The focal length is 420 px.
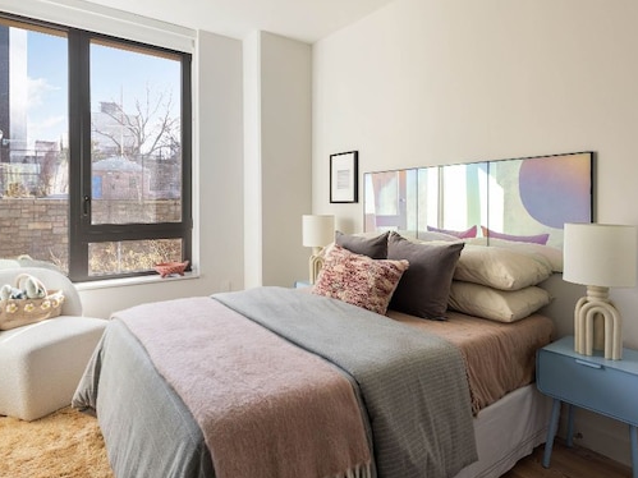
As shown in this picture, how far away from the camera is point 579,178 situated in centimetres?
219

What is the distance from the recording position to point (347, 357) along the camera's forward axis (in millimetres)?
1557

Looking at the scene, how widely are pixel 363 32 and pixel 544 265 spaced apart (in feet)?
7.65

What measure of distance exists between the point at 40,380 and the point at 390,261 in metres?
2.05

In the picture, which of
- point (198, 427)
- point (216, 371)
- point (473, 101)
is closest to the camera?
point (198, 427)

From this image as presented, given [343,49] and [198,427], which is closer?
[198,427]

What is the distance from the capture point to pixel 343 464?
4.25 ft

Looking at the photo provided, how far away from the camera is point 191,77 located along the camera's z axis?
12.6 feet

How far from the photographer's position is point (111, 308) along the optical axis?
3407 mm

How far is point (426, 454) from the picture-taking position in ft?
4.81

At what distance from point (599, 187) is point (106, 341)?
2.61 meters

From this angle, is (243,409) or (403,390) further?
(403,390)

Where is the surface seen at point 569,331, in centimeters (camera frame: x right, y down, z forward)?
(136, 50, 233)

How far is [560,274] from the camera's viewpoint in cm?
231

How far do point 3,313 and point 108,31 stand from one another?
2347 millimetres

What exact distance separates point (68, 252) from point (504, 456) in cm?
330

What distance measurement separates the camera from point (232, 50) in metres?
3.88

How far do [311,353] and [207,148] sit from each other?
8.90 ft

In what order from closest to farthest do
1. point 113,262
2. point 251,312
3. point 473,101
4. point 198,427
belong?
point 198,427 → point 251,312 → point 473,101 → point 113,262

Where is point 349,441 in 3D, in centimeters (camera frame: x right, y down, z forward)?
(9, 64, 133)

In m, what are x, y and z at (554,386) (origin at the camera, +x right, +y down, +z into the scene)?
(1.09, 0.69, 2.00)

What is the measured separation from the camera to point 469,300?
2.26m

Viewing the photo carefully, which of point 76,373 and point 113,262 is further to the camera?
point 113,262
